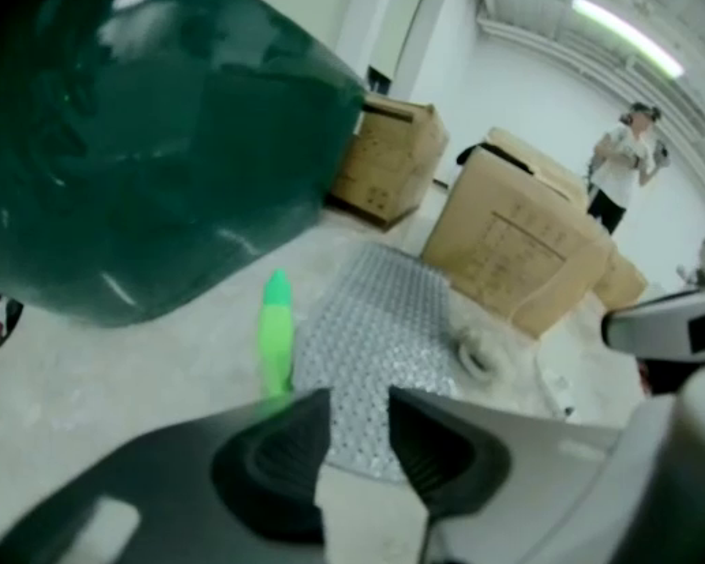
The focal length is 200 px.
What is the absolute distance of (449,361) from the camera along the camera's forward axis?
0.448m

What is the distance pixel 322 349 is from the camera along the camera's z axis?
1.304 ft

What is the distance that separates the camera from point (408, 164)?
2.260 feet

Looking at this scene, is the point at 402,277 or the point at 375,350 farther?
the point at 402,277

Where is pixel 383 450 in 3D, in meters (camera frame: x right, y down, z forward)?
(0.050, 0.276, 0.277)

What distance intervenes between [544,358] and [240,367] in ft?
3.007

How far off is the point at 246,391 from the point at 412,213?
1.259 m

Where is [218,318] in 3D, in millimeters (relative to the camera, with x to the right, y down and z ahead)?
(-283, 75, 390)

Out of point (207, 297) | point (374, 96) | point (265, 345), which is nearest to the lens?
point (265, 345)

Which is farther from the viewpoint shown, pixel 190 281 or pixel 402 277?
pixel 402 277

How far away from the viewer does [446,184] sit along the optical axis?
109.38 inches

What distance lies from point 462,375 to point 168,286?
663 millimetres

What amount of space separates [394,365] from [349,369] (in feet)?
0.324

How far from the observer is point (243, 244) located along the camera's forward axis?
460 mm

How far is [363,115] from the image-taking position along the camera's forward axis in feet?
2.164

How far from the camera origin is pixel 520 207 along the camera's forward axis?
1.518 feet

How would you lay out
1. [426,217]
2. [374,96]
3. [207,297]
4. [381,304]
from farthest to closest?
[426,217], [374,96], [381,304], [207,297]

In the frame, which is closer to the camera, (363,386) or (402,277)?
(363,386)

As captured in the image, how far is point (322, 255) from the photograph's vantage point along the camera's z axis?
649 millimetres

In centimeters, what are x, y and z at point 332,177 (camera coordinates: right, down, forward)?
(-7.0, -35.5, 65.6)

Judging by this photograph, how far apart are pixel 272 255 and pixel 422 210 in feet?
3.755

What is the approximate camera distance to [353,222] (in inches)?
35.25

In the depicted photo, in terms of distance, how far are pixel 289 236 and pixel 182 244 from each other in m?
0.364
